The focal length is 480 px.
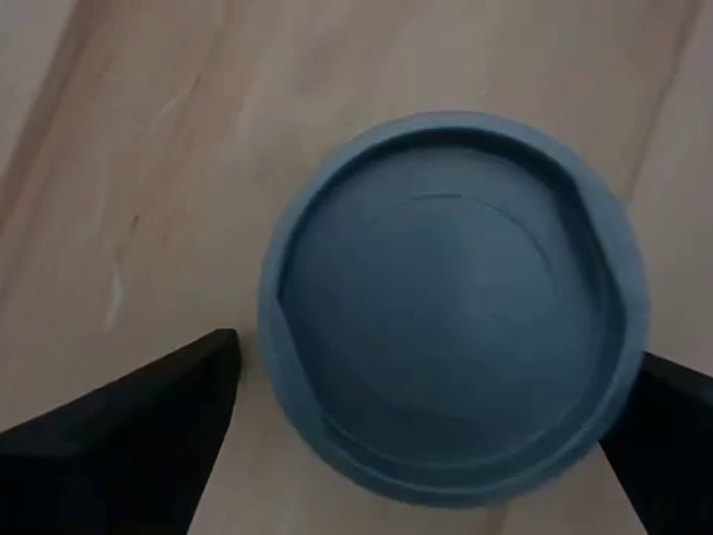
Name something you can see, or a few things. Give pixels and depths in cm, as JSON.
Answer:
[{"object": "blue-grey lid", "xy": [453, 305], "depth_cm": 9.0}]

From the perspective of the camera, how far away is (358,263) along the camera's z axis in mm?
91

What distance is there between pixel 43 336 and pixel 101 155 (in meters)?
0.047

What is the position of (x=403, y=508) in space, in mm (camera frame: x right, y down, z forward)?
(12, 62, 123)

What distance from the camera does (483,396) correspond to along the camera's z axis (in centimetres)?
8.9

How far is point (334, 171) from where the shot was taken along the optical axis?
8.8 centimetres

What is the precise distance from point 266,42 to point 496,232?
0.254 ft

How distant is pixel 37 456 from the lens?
50 millimetres

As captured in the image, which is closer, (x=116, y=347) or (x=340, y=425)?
(x=340, y=425)

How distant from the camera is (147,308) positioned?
0.120 m

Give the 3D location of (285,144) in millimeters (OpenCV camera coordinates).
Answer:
(-18, -31, 122)

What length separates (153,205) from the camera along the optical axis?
12.1 centimetres

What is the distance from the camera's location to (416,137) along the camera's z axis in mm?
87

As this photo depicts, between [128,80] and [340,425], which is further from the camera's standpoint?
[128,80]

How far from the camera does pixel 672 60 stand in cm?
12.6

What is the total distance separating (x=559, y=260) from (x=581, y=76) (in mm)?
65
